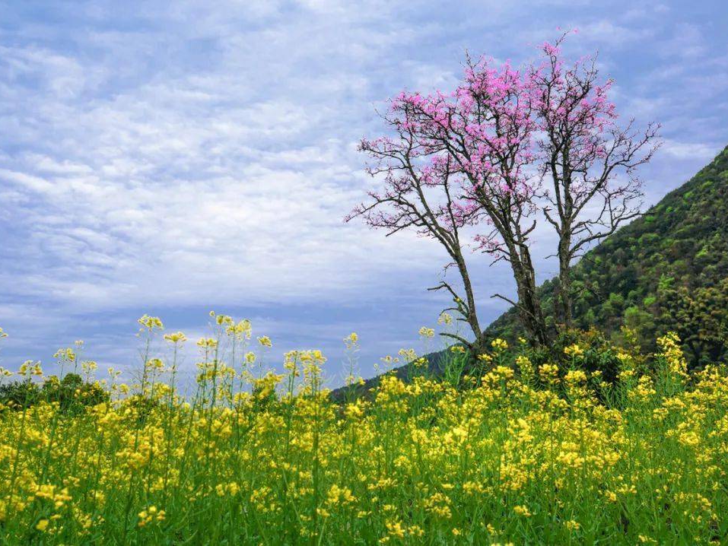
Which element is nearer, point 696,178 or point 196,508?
point 196,508

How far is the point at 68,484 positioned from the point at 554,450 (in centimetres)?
460

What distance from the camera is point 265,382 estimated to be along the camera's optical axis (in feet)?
16.6

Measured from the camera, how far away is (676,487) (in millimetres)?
5630

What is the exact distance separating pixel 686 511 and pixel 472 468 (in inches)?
73.9

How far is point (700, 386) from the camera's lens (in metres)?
10.4

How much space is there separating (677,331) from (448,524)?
18627 mm

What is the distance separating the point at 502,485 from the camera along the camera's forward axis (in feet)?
16.1

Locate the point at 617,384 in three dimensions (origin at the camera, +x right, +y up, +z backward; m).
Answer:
(5.77, -2.54, -12.93)

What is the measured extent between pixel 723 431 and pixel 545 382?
4.44 m

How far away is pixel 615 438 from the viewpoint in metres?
6.99

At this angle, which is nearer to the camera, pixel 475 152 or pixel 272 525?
pixel 272 525

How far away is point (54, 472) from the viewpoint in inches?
210

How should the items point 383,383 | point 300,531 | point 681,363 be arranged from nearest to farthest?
point 300,531
point 383,383
point 681,363

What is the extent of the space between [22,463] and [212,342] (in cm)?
270

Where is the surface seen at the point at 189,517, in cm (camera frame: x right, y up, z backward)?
(-130, -182, -411)

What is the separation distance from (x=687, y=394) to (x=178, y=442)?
24.6 ft

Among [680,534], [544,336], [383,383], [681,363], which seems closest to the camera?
[680,534]

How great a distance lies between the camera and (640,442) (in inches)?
264

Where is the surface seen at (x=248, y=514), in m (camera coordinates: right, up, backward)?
(-0.90, -1.88, -4.31)

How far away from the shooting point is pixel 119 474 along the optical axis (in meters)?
4.90

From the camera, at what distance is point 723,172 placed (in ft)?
99.8

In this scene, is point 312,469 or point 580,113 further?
point 580,113
